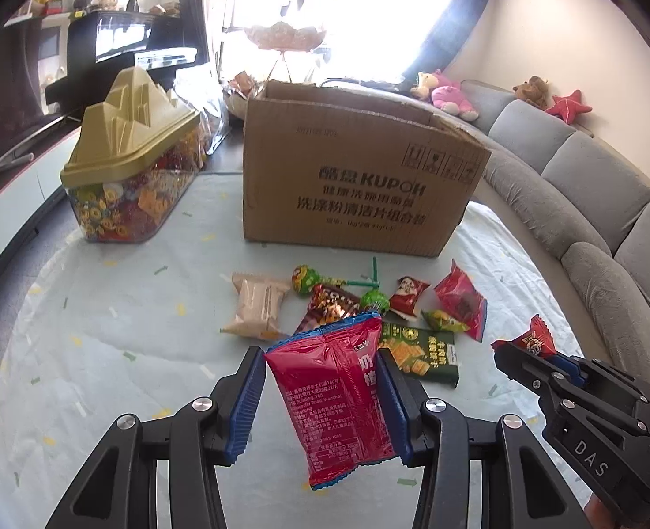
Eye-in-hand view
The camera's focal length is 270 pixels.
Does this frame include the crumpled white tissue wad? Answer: no
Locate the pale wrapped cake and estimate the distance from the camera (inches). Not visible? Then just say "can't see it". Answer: [258, 309], 7 in
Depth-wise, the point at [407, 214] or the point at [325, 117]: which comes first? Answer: point at [325, 117]
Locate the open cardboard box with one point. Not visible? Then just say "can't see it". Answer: [357, 192]
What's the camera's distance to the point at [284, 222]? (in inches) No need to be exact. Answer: 10
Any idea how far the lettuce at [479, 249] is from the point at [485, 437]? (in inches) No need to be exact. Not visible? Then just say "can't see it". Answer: can't see it
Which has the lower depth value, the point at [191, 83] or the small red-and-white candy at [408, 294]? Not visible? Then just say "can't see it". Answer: small red-and-white candy at [408, 294]
